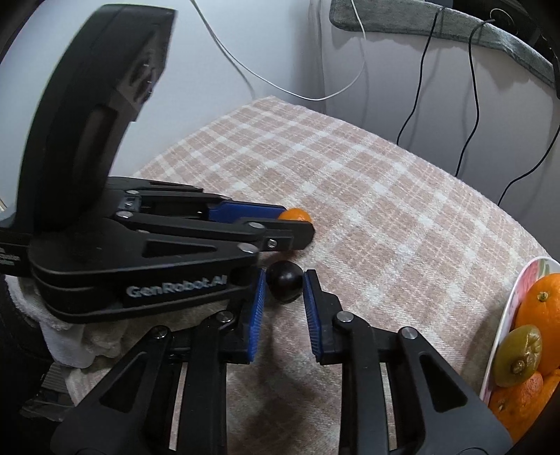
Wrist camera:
Question: What depth does the camera see pixel (314, 47) at? [m] Just the number.
Answer: 0.339

Question: How much more depth does pixel (394, 70) have than pixel (274, 386)? [m] Just the number.
Answer: 0.178

Question: For this image, determine the depth of pixel (305, 217). [m] Just the number.
Answer: 0.144

